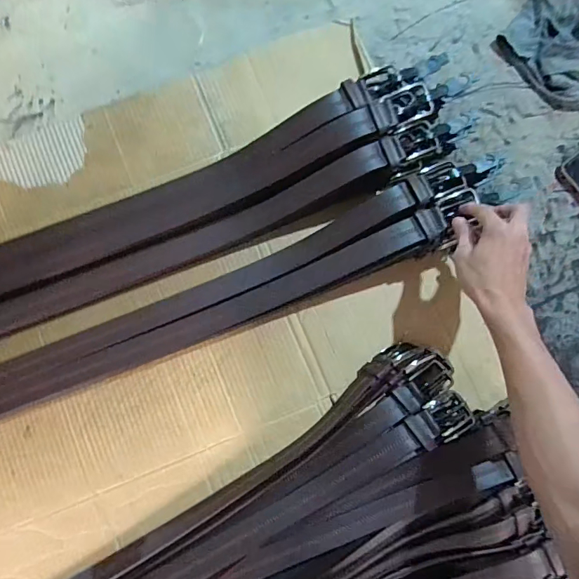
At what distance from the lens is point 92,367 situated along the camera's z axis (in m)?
0.556

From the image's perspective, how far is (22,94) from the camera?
0.661 m

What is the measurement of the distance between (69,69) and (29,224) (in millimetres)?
253

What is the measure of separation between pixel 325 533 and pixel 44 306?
0.489 m

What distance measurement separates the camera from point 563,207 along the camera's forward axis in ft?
2.251

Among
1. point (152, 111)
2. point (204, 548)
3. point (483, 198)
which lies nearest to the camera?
point (204, 548)

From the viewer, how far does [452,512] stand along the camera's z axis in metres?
0.533

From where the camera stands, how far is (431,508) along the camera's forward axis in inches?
20.87

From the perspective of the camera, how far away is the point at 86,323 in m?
0.587

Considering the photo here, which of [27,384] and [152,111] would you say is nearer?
[27,384]

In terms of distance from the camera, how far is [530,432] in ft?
1.291

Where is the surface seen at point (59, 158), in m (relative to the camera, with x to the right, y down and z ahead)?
(-0.347, -0.194, 0.640)

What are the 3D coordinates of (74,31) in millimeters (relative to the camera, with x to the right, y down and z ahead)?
(-336, -395, 688)

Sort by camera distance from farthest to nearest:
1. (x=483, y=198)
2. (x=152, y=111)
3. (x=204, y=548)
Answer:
(x=152, y=111)
(x=483, y=198)
(x=204, y=548)

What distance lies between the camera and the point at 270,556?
20.05 inches

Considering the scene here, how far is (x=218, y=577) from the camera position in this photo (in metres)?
0.496

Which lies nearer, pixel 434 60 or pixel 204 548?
pixel 204 548

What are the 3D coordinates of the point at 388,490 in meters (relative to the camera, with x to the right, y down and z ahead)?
(0.127, 0.260, 0.527)

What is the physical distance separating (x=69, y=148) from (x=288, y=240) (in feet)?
1.179

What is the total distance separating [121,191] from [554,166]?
64.6 cm

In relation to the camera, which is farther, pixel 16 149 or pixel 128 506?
pixel 16 149

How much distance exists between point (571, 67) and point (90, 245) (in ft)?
2.467

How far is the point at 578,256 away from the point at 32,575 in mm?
885
